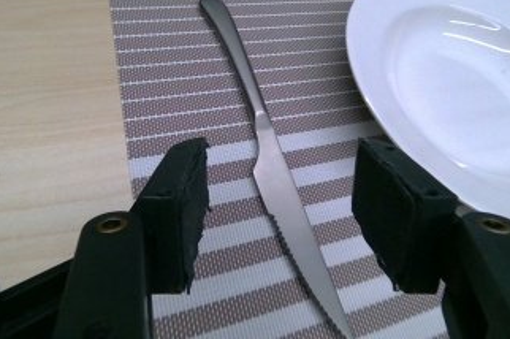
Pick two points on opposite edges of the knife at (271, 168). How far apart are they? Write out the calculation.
Physical size ≈ 2.0 cm
Endpoints: (254, 175), (285, 163)
Size in the image = √((285 - 254)² + (175 - 163)²) = 33 px
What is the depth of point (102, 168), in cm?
17.6
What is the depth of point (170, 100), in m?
0.204
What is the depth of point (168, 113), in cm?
19.9
